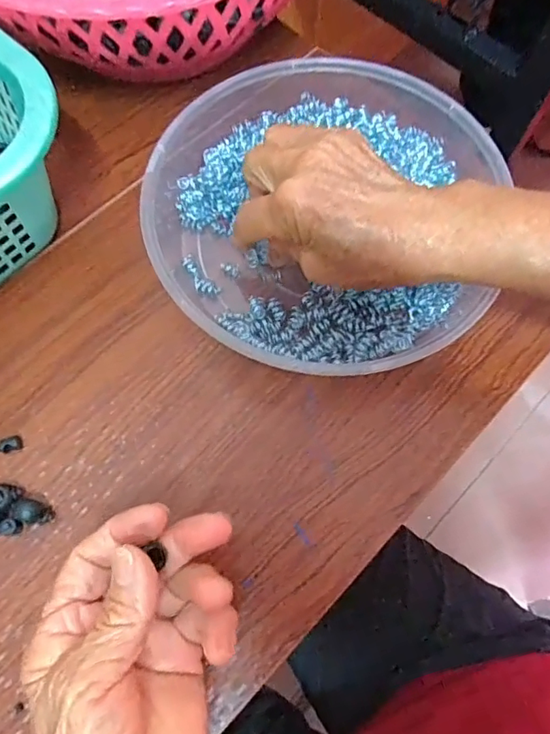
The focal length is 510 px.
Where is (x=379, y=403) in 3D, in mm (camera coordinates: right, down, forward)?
(64, 22, 313)

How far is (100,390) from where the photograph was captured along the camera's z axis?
32.0 centimetres

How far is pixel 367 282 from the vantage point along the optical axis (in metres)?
0.257

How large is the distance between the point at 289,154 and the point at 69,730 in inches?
10.32

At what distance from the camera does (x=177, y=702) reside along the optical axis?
219 mm

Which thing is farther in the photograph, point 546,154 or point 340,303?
point 546,154

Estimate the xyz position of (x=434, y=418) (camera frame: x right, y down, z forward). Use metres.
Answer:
(0.096, 0.031, 0.312)

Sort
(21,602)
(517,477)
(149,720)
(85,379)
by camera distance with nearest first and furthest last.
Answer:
(149,720) → (21,602) → (85,379) → (517,477)

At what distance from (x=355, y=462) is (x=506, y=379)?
0.110 metres

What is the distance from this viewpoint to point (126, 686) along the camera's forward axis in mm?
200

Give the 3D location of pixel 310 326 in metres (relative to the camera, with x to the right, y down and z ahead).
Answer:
(0.022, -0.025, 0.321)

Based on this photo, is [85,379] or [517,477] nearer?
[85,379]

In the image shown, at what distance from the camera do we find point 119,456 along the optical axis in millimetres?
307

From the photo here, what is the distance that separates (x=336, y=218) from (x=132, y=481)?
18.7 cm

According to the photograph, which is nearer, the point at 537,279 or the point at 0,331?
the point at 537,279

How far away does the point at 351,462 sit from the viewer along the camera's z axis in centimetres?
30.0

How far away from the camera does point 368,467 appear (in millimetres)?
299

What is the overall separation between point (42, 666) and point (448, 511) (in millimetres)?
702

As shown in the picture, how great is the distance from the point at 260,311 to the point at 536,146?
107.4cm

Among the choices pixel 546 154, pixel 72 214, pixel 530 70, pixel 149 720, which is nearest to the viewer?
pixel 149 720

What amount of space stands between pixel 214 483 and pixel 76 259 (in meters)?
0.181

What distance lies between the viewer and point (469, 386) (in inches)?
12.54

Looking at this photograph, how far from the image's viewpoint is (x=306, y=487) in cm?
29.6
